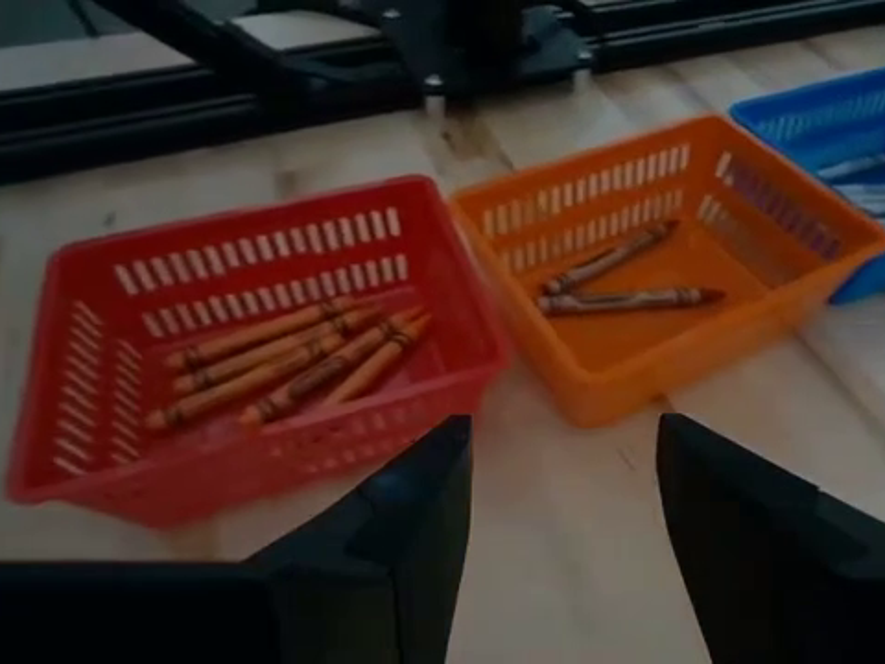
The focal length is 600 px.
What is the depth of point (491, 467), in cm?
23.6
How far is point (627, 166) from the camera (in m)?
0.29
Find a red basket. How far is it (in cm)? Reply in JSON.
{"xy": [78, 332], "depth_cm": 21.9}
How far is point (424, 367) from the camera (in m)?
0.26
